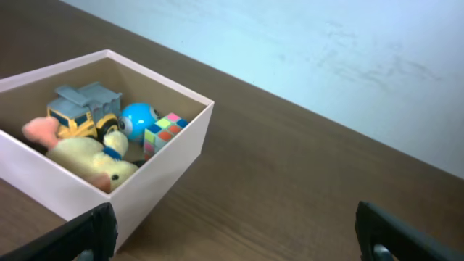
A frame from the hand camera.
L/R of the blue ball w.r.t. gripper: Left.
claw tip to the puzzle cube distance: 23.9 centimetres.
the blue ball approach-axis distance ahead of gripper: 23.5 centimetres.
